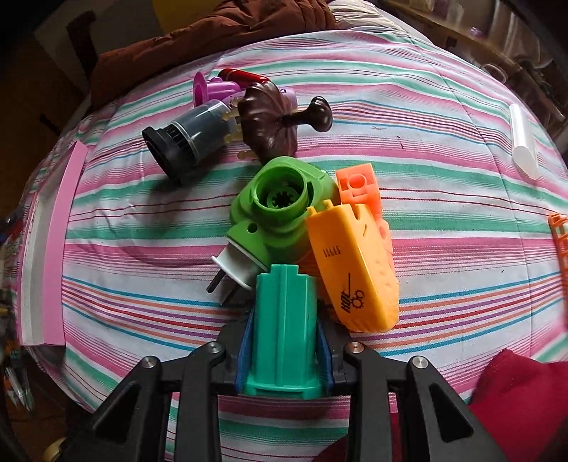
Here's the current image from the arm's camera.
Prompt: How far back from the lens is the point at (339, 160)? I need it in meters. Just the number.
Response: 0.148

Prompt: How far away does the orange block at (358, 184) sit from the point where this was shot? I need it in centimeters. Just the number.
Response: 9.8

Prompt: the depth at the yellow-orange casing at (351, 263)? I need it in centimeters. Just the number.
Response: 8.6

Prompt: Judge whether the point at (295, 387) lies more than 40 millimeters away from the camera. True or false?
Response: True.

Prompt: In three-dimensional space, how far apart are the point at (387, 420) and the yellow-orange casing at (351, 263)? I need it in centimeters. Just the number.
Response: 6.1

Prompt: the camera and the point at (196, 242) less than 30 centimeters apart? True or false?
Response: True.

